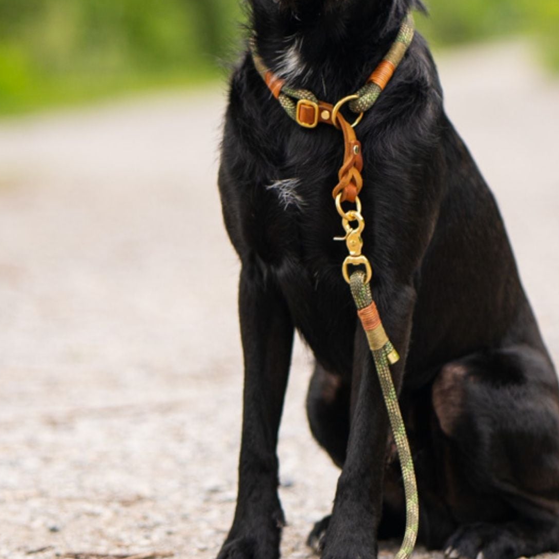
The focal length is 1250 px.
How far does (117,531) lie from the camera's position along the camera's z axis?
3417mm

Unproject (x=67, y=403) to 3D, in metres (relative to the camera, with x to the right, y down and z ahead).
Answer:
(-0.80, 0.46, 4.76)

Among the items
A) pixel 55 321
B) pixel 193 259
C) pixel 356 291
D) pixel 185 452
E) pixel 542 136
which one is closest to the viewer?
pixel 356 291

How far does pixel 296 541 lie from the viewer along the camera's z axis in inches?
133

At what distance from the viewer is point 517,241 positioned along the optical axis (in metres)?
8.22

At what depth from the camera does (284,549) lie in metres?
3.32

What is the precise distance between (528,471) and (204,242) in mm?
5353

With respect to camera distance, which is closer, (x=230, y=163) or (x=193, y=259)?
(x=230, y=163)

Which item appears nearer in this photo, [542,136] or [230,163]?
[230,163]

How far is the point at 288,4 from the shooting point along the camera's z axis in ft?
9.75

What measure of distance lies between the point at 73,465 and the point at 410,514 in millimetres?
1520

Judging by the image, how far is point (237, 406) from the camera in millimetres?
4710

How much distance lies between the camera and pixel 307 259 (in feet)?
9.43

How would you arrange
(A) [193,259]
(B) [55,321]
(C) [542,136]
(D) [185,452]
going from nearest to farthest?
(D) [185,452] < (B) [55,321] < (A) [193,259] < (C) [542,136]

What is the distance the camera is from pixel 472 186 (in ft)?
10.3

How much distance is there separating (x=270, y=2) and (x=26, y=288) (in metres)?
4.17

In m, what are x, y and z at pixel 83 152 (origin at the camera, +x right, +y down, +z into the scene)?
(-2.08, -1.35, 13.36)

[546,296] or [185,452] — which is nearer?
[185,452]

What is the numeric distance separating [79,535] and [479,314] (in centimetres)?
121

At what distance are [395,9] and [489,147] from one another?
11.0 metres

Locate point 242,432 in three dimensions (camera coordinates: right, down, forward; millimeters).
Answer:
(-88, 367, 3026)

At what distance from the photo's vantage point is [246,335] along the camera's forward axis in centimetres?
303

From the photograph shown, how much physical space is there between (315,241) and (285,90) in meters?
0.36
